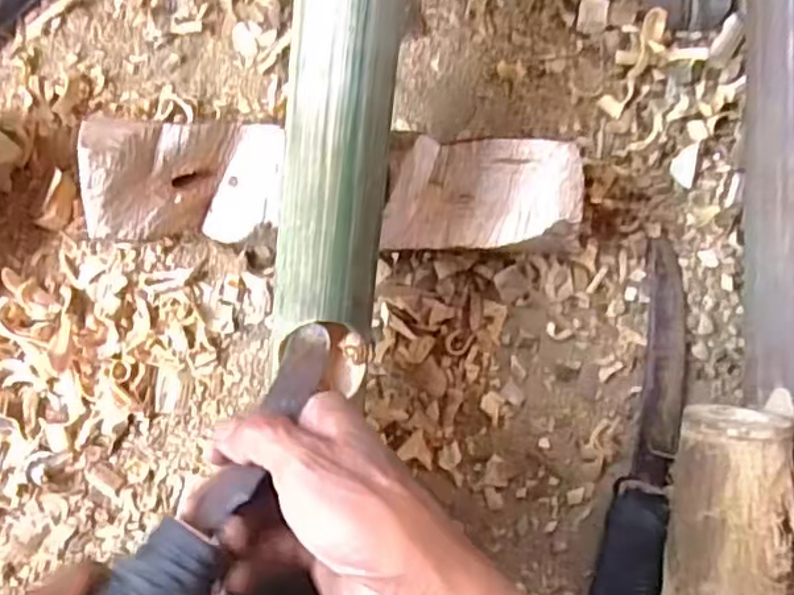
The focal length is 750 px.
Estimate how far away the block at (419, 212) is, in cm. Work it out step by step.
Edge pixels: (79, 179), (585, 195)
Real size ≈ 31.6 cm
Size in pixels = √((585 − 79)² + (195 − 179)²) = 506 px
Depth = focal length × real size ÷ size in pixels = 750 × 31.6 ÷ 506 = 46.8 cm
